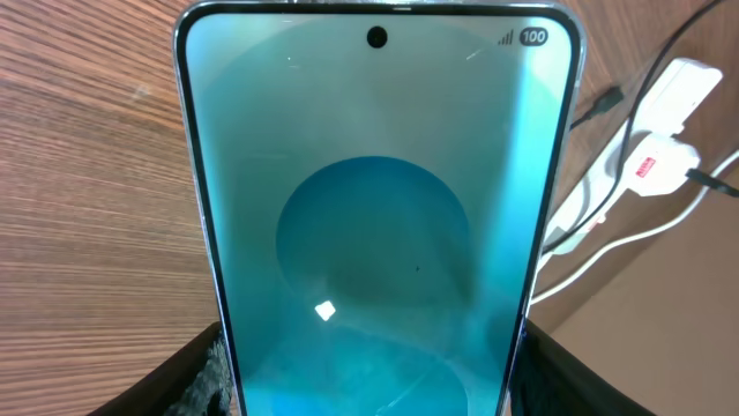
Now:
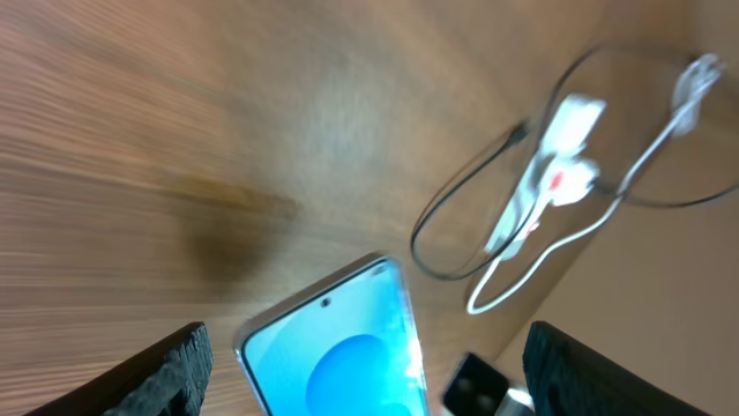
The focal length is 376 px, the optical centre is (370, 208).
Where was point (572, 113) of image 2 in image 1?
[680, 80]
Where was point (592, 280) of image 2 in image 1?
[649, 287]
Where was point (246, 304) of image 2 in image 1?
hidden
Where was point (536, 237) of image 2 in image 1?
[596, 232]
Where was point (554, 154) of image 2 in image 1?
[647, 131]
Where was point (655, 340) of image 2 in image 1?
[719, 366]
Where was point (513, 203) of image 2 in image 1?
[581, 189]
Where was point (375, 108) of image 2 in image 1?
hidden
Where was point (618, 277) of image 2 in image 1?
[681, 289]
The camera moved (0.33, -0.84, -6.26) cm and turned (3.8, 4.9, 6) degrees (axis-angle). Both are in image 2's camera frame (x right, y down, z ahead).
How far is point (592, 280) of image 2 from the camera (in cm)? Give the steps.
Same point in image 1: (649, 287)
Lens distortion: small
With the camera's turn undone = (649, 287) rotated by (-3.8, -4.9, -6) degrees = (613, 281)
Shift in x = 613 - 592 = 21 px
Pixels from centre = 613 - 370 = 243 px
Depth = (focal length * move right - pixels from centre * move ahead) / shift = (376 * 0.33 - 243 * (-6.26)) / 21 = (124.08 - (-1521.18)) / 21 = 1645.26 / 21 = 78.3 cm
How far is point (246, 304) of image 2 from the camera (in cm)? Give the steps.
Same point in image 1: hidden, so can't triangulate
Estimated depth: about 27.6 cm
